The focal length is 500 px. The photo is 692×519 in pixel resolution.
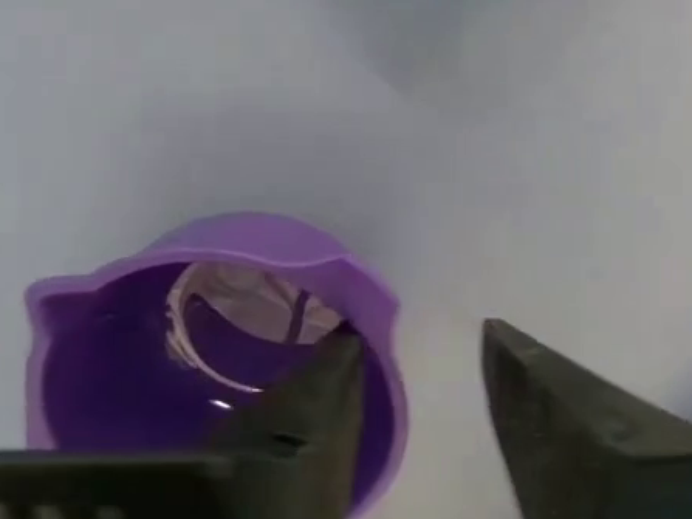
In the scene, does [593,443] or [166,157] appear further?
[166,157]

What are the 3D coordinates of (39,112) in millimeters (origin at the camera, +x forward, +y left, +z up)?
(142, 82, 39)

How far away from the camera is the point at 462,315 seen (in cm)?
14.8

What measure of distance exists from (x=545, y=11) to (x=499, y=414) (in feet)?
0.310

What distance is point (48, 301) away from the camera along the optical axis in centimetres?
10.1

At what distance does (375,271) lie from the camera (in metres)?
0.146

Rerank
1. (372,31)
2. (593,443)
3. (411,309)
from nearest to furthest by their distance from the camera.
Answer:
(593,443) < (372,31) < (411,309)

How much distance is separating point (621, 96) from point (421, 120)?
5.1 cm

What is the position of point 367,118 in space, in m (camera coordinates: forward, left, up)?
(0.132, -0.006, 0.037)

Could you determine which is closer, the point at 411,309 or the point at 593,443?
the point at 593,443

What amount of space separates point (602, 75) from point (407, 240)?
6.6 cm

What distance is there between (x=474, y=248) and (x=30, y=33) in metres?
0.129

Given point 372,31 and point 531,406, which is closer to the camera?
point 531,406

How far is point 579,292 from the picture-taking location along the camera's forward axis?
0.141m

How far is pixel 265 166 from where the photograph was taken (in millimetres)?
139

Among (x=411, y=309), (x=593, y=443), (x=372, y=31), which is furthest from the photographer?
(x=411, y=309)

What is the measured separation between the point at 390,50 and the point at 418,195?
1.49 inches

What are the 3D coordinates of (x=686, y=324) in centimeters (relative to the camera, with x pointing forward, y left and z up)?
(14.1, -10.1, -1.9)

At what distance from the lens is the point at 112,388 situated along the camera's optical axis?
121 millimetres

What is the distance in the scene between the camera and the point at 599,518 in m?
0.060

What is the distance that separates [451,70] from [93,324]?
10.4 cm

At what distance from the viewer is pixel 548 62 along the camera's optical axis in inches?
4.78

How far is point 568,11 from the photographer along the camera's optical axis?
117 millimetres
